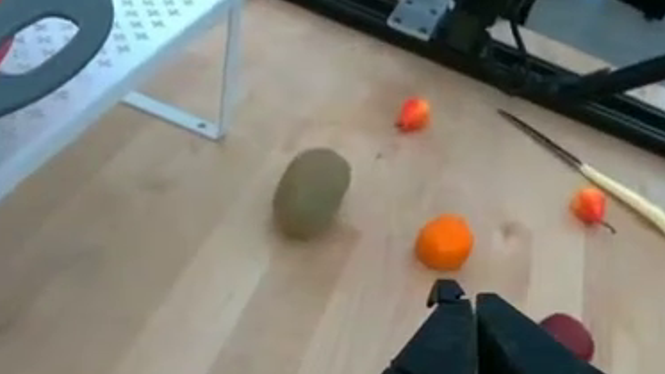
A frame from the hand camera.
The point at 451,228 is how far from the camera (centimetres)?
42.9 cm

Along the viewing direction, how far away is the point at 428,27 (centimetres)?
65.6 cm

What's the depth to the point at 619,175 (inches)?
22.7 in

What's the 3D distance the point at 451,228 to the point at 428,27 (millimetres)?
311 mm

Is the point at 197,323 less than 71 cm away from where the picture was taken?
yes

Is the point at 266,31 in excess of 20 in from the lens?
yes

